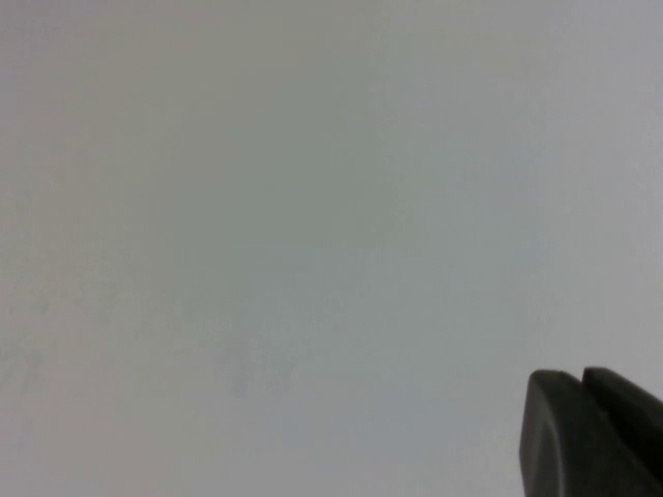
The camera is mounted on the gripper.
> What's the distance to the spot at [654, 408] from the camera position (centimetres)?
The spot at [654, 408] sits about 9.3 centimetres away.
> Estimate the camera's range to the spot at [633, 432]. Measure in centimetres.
Maybe 8.9 centimetres.
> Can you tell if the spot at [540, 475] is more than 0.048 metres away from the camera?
Yes
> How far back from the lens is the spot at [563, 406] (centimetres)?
Close to 9.4 centimetres.
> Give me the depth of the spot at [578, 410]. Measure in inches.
The camera is 3.7 inches from the spot at [578, 410].
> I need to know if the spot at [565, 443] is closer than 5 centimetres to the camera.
No
